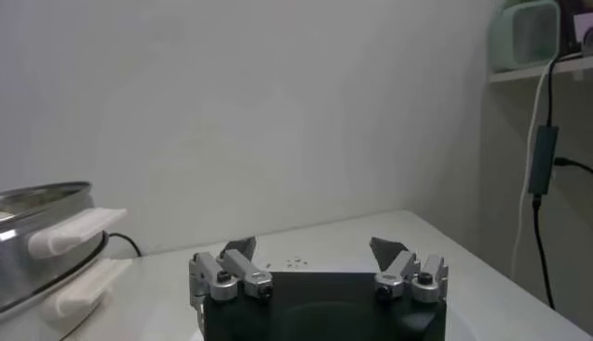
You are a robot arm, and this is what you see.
distance camera the spot at pixel (209, 196)
Measure in centimetres. Roughly is fine. Leave out the unit. 68
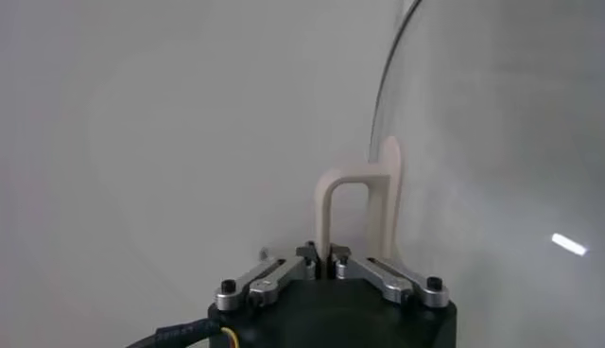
distance camera the spot at pixel (459, 234)
Measure in centimetres. Roughly is fine. Leave out the unit. 30
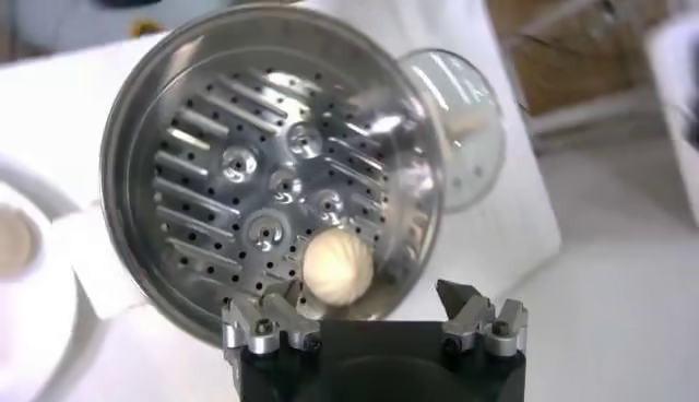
distance camera the spot at pixel (603, 317)
Measure in centimetres. Roughly is fine. Leave out the unit. 54
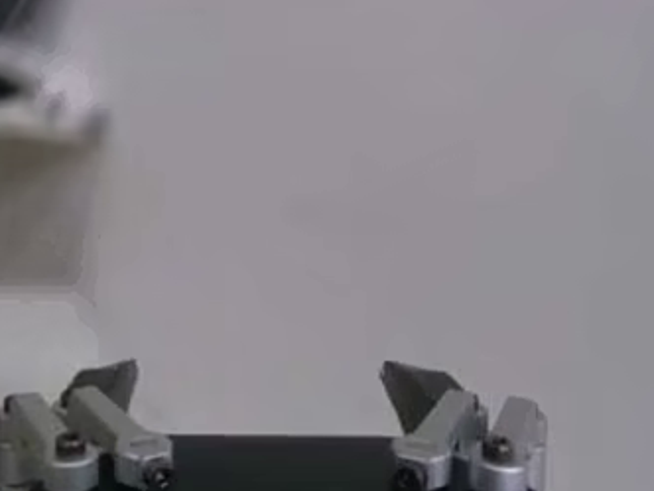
distance camera the spot at pixel (107, 338)
Measure in centimetres. Roughly is fine. Leave out the unit. 70
